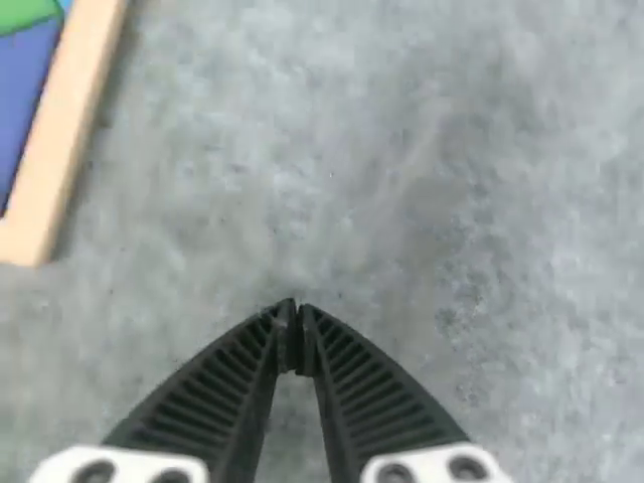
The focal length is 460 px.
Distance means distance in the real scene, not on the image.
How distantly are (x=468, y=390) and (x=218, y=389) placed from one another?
82mm

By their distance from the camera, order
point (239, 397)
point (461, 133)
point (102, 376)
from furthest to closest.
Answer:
point (461, 133) → point (102, 376) → point (239, 397)

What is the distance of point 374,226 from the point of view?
13.4cm

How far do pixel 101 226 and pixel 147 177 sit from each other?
0.017 m

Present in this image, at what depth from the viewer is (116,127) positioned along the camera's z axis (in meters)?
0.117

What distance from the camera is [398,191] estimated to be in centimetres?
13.7

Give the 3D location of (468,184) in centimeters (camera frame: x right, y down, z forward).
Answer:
(4.7, -1.6, 14.3)

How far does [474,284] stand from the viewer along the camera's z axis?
5.57 inches

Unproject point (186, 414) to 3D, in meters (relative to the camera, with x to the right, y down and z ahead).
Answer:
(-0.024, 0.032, 0.083)

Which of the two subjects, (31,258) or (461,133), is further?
(461,133)

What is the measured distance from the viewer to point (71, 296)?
112 mm

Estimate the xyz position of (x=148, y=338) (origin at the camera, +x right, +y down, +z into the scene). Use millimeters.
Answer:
(-43, 26, 116)

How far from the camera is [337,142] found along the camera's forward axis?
0.435 feet

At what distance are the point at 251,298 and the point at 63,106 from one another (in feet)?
0.211

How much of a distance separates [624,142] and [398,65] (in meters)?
0.085

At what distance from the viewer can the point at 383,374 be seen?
9.6cm

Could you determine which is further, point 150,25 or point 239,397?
point 150,25

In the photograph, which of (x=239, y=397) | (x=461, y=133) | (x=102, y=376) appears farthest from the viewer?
(x=461, y=133)

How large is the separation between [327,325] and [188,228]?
0.044 meters

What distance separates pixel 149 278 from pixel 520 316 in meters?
0.112

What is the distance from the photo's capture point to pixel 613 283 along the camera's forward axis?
0.156 metres

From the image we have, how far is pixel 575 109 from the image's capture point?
0.152 m

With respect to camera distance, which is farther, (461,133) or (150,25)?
(461,133)
